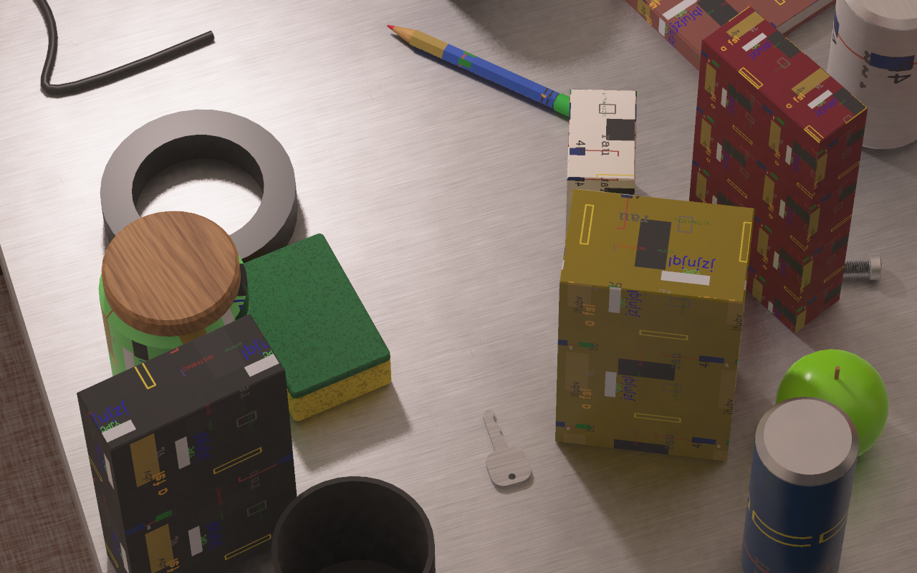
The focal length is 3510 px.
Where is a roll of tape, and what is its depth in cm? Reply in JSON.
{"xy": [205, 142], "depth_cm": 204.3}
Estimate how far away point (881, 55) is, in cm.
197.7
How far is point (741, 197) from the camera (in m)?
1.939
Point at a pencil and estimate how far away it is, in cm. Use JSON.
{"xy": [485, 69], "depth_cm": 207.8}
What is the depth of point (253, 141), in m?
2.033
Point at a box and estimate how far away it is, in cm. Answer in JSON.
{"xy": [192, 454], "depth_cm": 179.2}
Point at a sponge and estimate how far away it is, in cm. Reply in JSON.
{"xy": [316, 326], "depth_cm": 195.4}
